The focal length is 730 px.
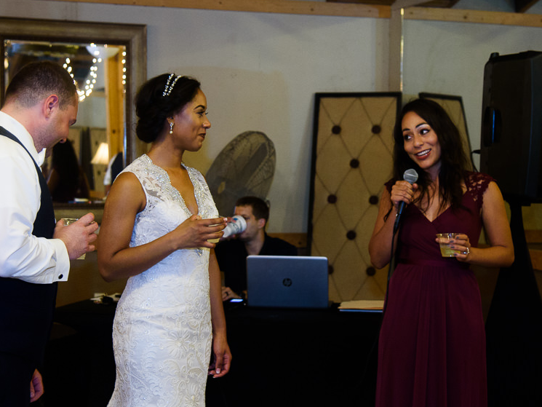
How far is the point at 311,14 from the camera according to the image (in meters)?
5.63

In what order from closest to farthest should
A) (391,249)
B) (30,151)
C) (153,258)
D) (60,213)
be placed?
(30,151) < (153,258) < (391,249) < (60,213)

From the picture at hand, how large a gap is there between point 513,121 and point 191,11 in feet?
10.1

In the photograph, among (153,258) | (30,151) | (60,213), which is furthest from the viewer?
(60,213)

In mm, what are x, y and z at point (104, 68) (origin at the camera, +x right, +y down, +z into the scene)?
(-1205, -979, 5241)

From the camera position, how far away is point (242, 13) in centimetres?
551

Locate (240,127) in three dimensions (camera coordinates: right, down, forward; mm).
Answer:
(-233, -577, 5523)

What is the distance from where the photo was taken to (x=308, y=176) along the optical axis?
5.67 meters

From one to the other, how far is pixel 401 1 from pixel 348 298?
2298mm

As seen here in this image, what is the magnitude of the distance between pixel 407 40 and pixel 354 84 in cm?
53

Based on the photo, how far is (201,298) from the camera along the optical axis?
7.95 feet

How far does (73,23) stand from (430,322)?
362 centimetres

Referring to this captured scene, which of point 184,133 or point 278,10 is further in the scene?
point 278,10

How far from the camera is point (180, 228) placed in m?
2.26

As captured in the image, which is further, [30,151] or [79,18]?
[79,18]

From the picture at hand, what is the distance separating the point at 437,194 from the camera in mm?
2752

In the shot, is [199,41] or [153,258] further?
[199,41]

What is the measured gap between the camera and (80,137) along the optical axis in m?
5.21

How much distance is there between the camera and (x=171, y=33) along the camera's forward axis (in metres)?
5.37

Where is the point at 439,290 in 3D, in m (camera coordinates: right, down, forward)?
(0.61, 0.32, 2.63)

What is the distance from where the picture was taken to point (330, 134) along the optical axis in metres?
5.49

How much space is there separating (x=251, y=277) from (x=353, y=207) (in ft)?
6.63

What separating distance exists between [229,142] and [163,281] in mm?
3201
